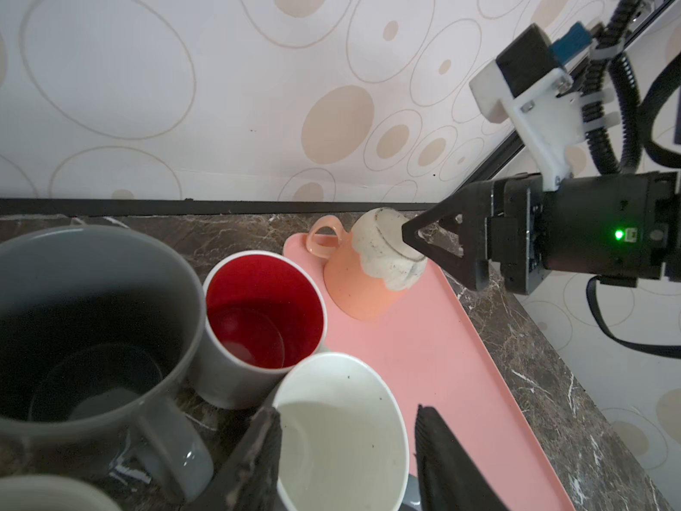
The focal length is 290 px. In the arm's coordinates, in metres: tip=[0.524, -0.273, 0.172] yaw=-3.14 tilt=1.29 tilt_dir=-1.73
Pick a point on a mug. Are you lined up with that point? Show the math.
Mug: pixel (71, 315)
Going straight down, the gripper lands at: (229, 497)
Error right in the image ≈ -0.113 m
Error up in the image ≈ 0.058 m
Image right, in the arm's axes = (cos(yaw), sin(yaw)) = (cos(-3.14), sin(-3.14)) = (-1.000, -0.002)
Image up, in the arm's axes = (-sin(yaw), cos(yaw)) = (0.002, -1.000)
Move = error right × image right + error up × image up = -0.113 × (-1.000, -0.002) + 0.058 × (0.002, -1.000) = (0.113, -0.058) m
Goal = tip + move = (0.524, -0.273) + (0.113, -0.058) = (0.637, -0.331) m
Distance to move = √(0.113² + (-0.058)²) = 0.127 m
Lined up (within 0.02 m)? 0.127 ≥ 0.02, so no
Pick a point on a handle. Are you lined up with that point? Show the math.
Handle: pixel (330, 221)
Going straight down, the gripper lands at: (229, 497)
Error right in the image ≈ 0.032 m
Error up in the image ≈ 0.219 m
Image right, in the arm's axes = (cos(yaw), sin(yaw)) = (cos(-3.14), sin(-3.14)) = (-1.000, -0.002)
Image up, in the arm's axes = (-sin(yaw), cos(yaw)) = (0.002, -1.000)
Move = error right × image right + error up × image up = 0.032 × (-1.000, -0.002) + 0.219 × (0.002, -1.000) = (-0.032, -0.219) m
Goal = tip + move = (0.524, -0.273) + (-0.032, -0.219) = (0.492, -0.492) m
Distance to move = √((-0.032)² + (-0.219)²) = 0.221 m
Lined up (within 0.02 m)? 0.221 ≥ 0.02, so no
